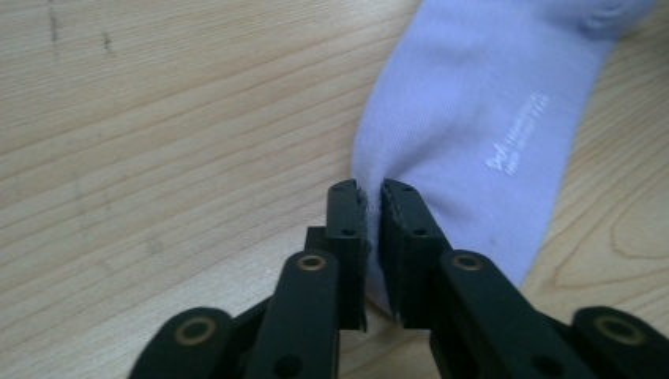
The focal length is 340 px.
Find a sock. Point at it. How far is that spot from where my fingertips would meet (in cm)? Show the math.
Where the fingertips would meet: pixel (363, 212), depth: about 11.4 cm
Sock: pixel (486, 81), depth: about 13.9 cm
Forward = object depth - fingertip depth = 13.9 - 11.4 = 2.5 cm
Right of the fingertips: about 5.2 cm
Down from the fingertips: about -5.2 cm
Total distance = sqrt(forward^2 + right^2 + down^2) = sqrt(2.5^2 + 5.2^2 + (-5.2)^2) = 7.8 cm
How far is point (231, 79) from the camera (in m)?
0.146
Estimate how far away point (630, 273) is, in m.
0.117
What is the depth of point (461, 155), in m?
0.116
